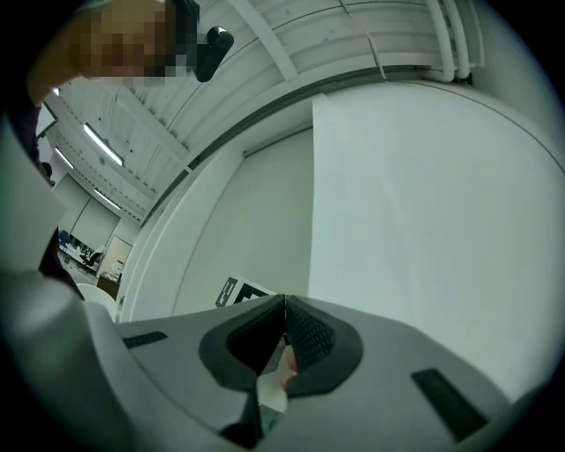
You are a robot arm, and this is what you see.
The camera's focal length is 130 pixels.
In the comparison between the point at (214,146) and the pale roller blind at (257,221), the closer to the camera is the pale roller blind at (257,221).
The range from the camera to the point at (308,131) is 93 cm.
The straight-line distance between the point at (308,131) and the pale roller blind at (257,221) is 87 cm.
